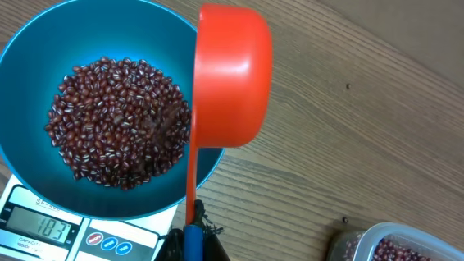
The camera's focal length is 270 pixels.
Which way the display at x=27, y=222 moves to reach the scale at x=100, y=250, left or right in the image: right.
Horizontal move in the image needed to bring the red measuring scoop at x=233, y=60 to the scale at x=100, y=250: left.
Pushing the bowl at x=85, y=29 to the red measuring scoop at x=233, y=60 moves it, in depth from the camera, closer
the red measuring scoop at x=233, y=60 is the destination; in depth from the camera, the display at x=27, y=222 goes closer
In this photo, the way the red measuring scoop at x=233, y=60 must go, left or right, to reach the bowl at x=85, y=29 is left.
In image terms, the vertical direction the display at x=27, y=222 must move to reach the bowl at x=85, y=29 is up.
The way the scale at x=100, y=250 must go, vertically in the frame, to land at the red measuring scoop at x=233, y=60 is up.
